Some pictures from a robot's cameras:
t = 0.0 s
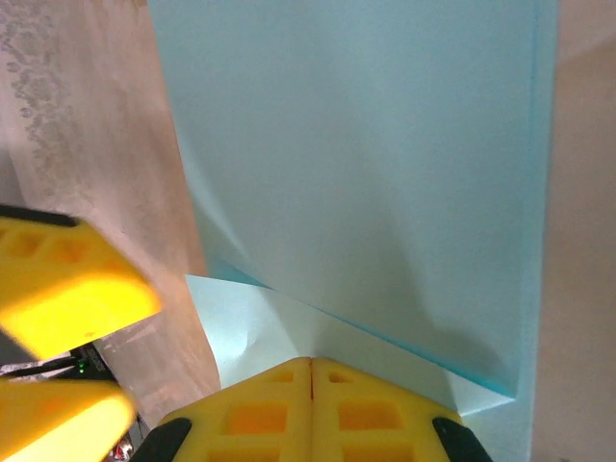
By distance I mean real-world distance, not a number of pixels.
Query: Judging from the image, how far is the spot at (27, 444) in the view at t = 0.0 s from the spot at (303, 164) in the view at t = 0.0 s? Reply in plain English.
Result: The distance of the spot at (27, 444) in the view at t = 0.0 s from the spot at (303, 164) in the view at t = 0.0 s is about 8.3cm.
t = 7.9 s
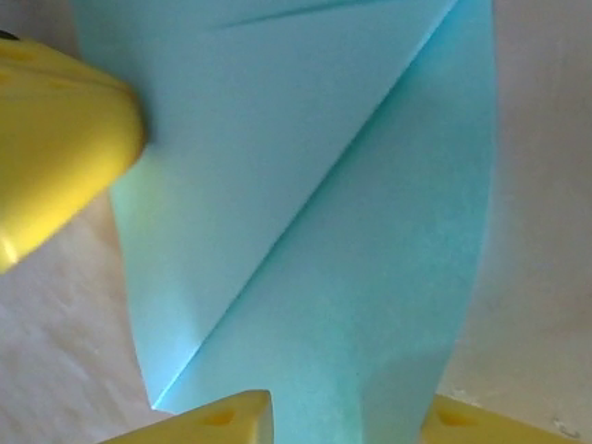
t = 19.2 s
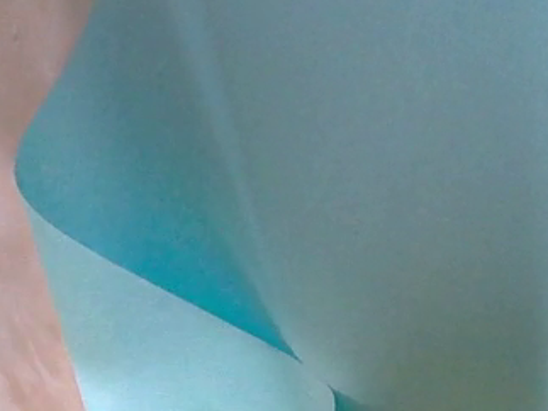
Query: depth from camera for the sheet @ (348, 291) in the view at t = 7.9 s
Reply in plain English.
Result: The scene depth at the sheet @ (348, 291) in the view at t = 7.9 s is 10.1cm.
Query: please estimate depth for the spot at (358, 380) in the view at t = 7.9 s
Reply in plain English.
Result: The range from the camera to the spot at (358, 380) in the view at t = 7.9 s is 10.6cm.
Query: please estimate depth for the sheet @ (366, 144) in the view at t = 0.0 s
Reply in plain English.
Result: The distance between the lens and the sheet @ (366, 144) in the view at t = 0.0 s is 6.5cm.
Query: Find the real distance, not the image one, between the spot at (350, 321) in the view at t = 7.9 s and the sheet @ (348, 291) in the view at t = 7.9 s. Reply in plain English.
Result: Going straight from the spot at (350, 321) in the view at t = 7.9 s to the sheet @ (348, 291) in the view at t = 7.9 s covers 0.6cm.
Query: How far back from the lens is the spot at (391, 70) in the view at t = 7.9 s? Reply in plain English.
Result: The estimated depth of the spot at (391, 70) in the view at t = 7.9 s from the camera is 8.4cm.
